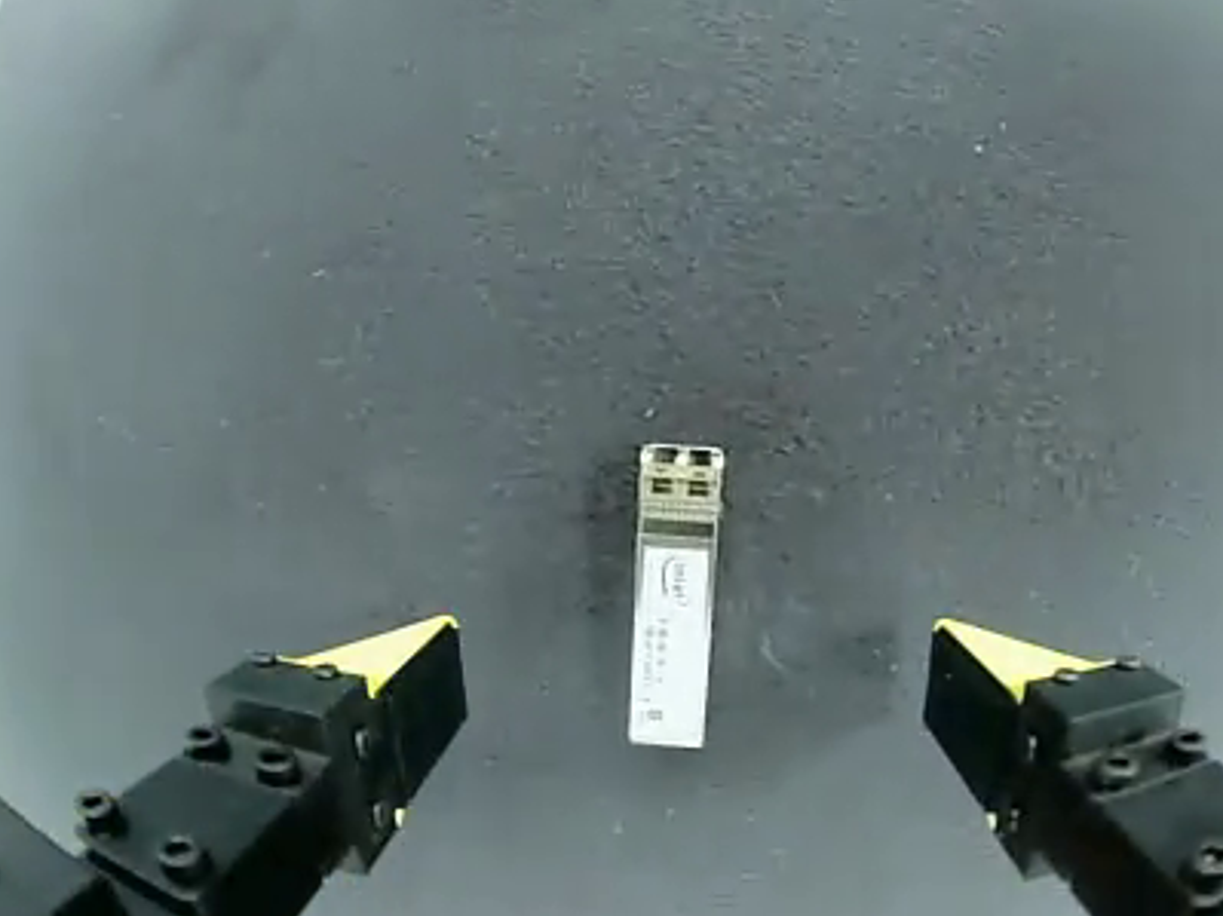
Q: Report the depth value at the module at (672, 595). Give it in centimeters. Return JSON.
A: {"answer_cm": 10.6}
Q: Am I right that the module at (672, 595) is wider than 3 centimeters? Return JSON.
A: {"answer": false}
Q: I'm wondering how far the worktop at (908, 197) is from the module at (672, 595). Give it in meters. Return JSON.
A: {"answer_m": 0.086}
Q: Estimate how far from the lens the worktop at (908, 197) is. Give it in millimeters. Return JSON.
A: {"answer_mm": 117}
